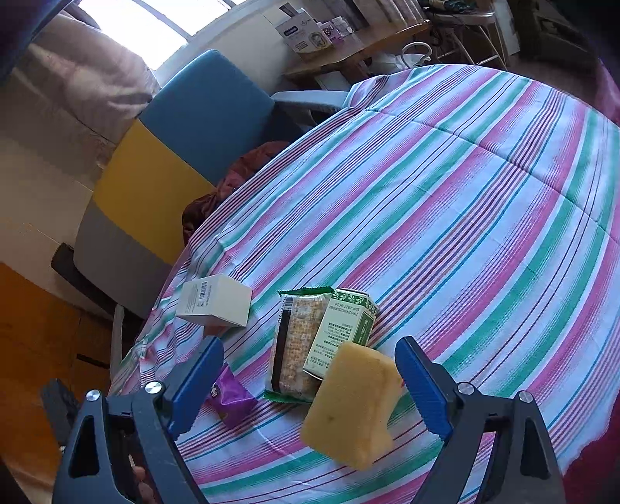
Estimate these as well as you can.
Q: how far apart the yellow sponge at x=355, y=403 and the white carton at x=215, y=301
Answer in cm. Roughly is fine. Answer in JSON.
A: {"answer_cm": 18}
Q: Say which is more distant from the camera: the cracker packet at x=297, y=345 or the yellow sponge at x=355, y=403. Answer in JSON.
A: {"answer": "cracker packet"}
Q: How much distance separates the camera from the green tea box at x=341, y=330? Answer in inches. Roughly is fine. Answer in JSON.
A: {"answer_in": 7}
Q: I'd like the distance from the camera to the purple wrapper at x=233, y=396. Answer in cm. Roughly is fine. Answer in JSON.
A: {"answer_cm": 21}
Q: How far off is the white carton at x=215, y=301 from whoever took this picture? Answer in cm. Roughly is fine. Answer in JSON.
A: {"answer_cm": 24}
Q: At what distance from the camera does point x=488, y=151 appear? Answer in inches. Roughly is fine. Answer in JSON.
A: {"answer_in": 7}
